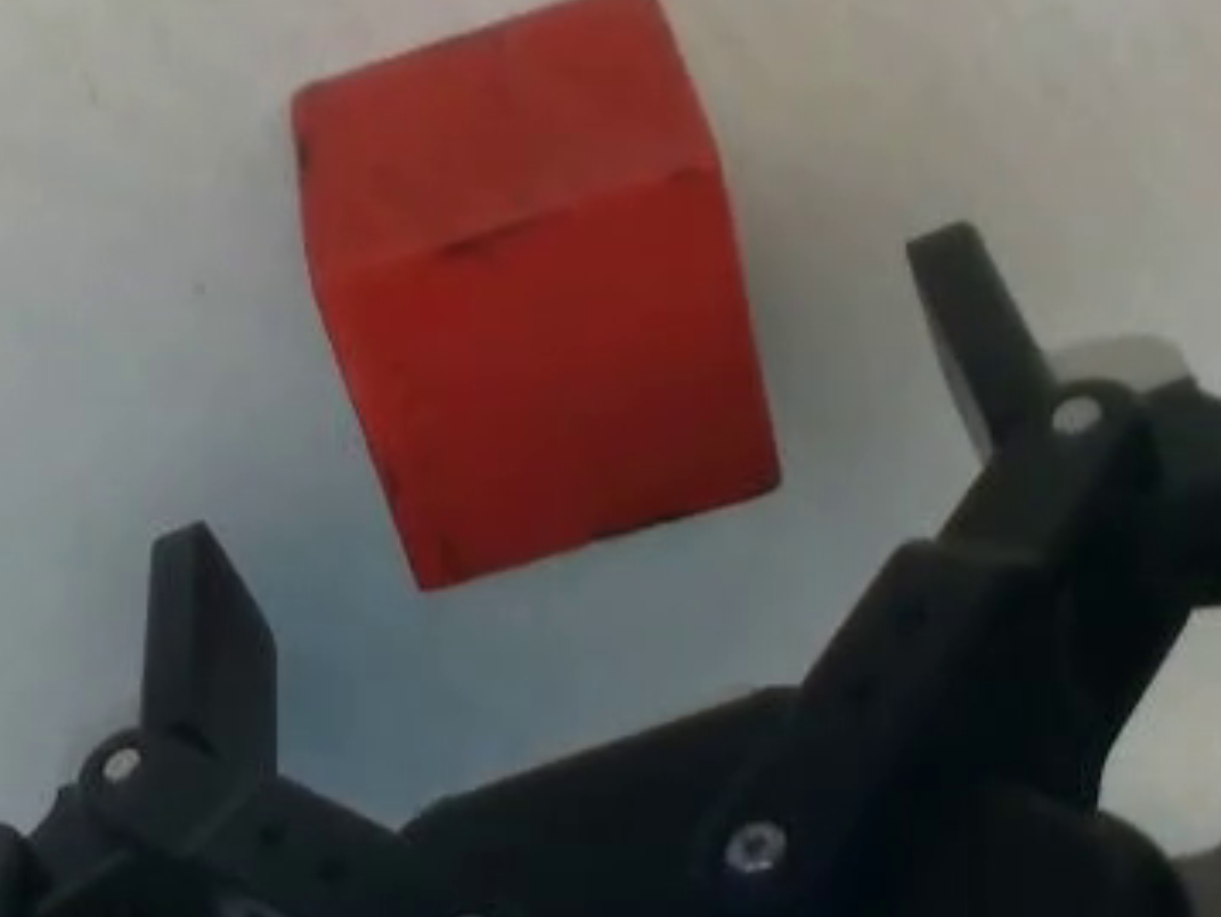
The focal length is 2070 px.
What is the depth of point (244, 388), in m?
0.31
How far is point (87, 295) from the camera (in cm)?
29.6
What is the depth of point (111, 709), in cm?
34.7
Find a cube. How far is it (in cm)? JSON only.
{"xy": [535, 241], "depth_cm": 24.0}
